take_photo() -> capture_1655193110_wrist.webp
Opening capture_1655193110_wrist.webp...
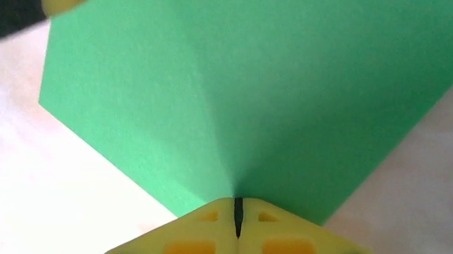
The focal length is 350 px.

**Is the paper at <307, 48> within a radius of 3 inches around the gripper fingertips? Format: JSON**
{"answer": true}

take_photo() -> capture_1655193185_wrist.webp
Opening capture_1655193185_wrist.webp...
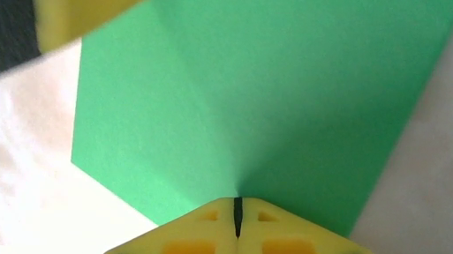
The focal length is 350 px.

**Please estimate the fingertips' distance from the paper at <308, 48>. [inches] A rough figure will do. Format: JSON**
{"answer_in": 2}

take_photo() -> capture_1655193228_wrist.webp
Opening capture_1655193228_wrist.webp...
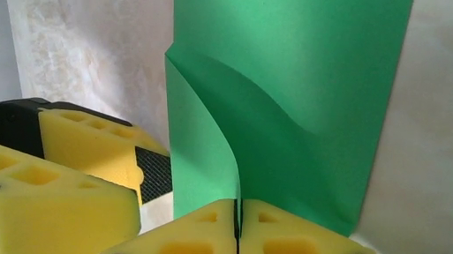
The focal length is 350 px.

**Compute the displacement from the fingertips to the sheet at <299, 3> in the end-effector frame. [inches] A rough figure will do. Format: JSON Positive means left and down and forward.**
{"left_in": -1, "down_in": -2, "forward_in": 1}

